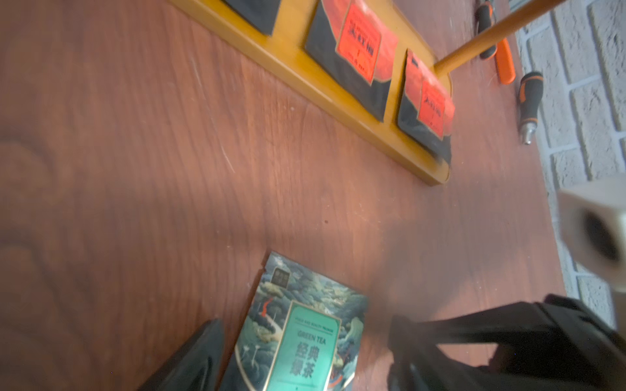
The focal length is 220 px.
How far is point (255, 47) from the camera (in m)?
0.123
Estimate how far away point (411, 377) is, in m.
0.079
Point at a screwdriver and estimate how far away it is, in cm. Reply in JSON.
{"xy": [531, 84], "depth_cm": 41.9}
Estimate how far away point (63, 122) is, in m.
0.084
